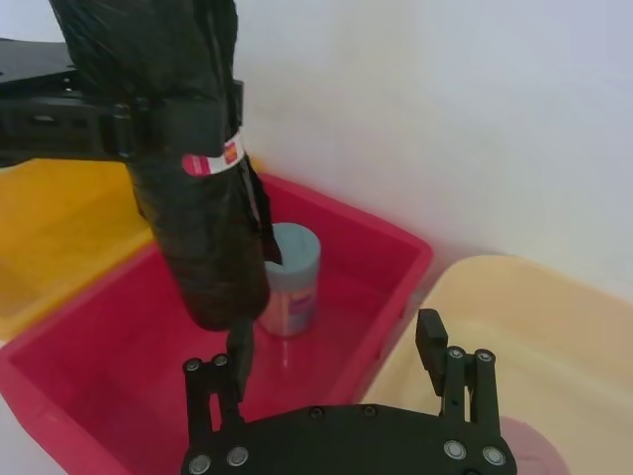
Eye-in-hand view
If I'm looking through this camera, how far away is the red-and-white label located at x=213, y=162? 5.8 in.
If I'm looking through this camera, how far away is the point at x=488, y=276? 11.5 in.
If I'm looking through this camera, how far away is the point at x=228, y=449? 3.9 in.
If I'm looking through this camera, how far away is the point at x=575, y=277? 10.7 in.
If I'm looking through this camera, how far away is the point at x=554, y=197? 9.8 in.
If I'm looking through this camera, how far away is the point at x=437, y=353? 5.9 in.
